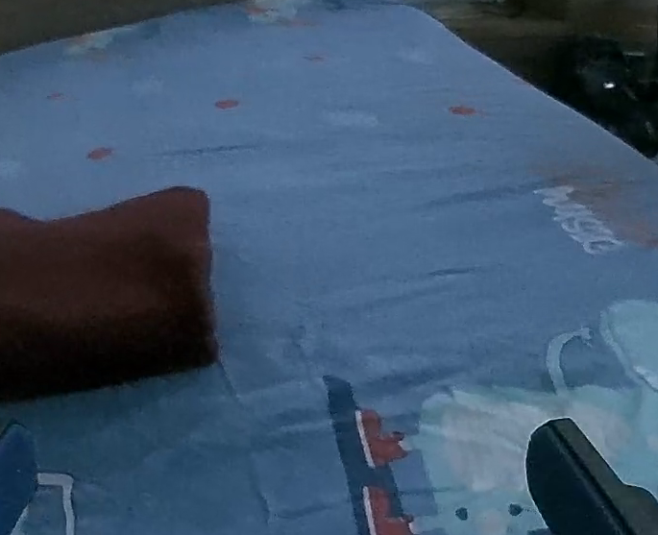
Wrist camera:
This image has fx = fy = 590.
Please report the distance between the lens and the bed sheet at (442, 188). -> 667 mm
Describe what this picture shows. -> A folded dark reddish-brown cloth lies on a blue sheet printed with cartoon-like designs and small red spots, with dark gripper tips visible at the lower edges.
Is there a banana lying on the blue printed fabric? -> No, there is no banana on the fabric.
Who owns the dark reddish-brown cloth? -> Can't tell from the photo.
